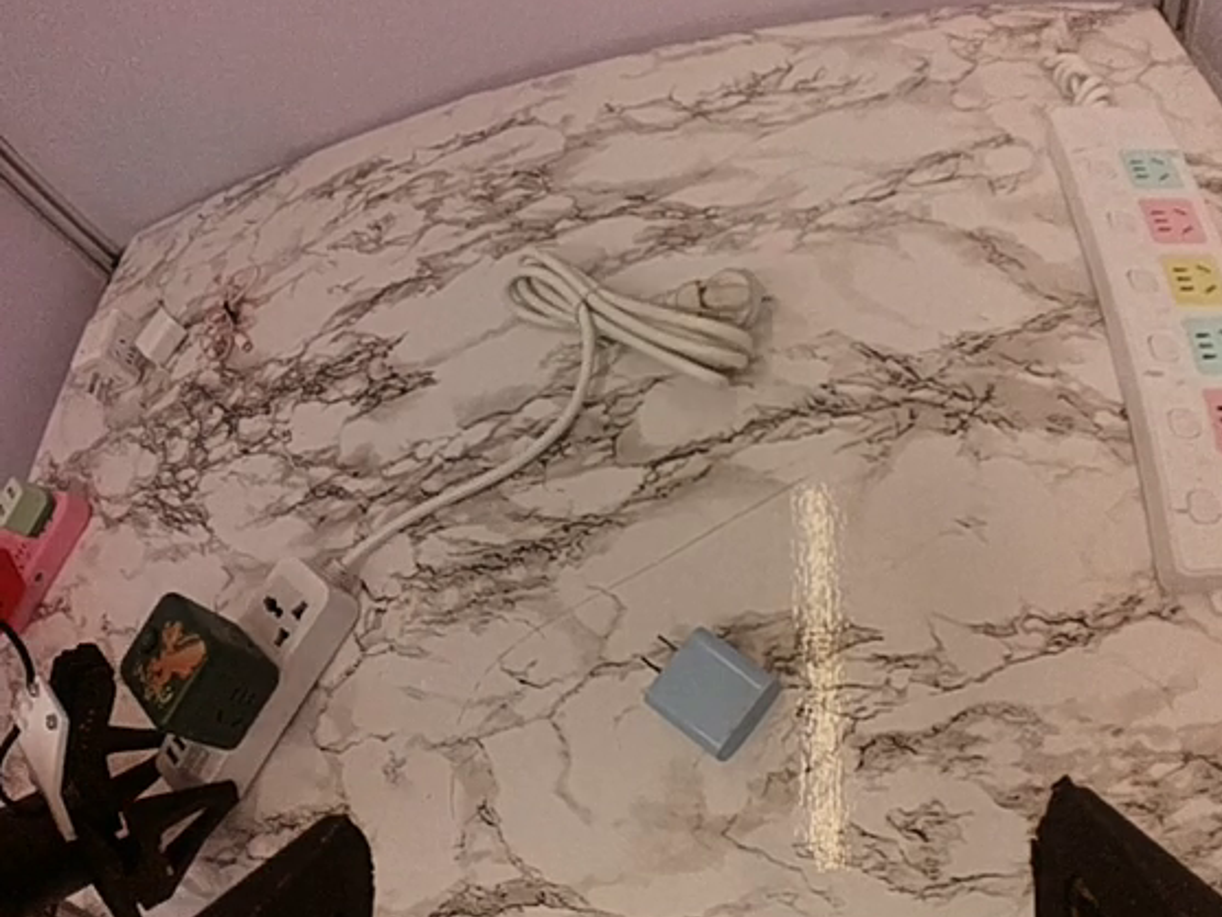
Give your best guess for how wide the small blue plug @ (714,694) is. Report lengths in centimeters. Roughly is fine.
5
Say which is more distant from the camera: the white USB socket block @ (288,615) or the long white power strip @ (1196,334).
white USB socket block
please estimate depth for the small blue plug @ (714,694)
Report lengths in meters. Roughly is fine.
0.31
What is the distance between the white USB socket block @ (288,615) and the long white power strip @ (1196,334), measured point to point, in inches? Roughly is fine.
20
